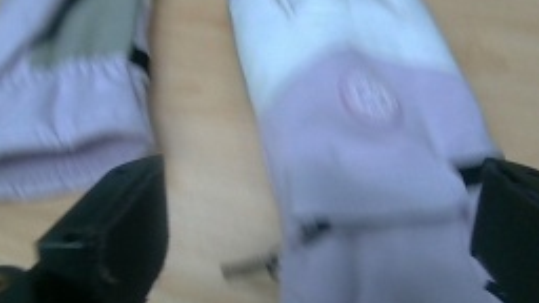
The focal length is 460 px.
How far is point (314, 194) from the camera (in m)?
0.182
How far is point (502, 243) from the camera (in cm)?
8.7
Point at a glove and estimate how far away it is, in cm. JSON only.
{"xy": [373, 129], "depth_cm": 19.7}
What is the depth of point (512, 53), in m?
0.261
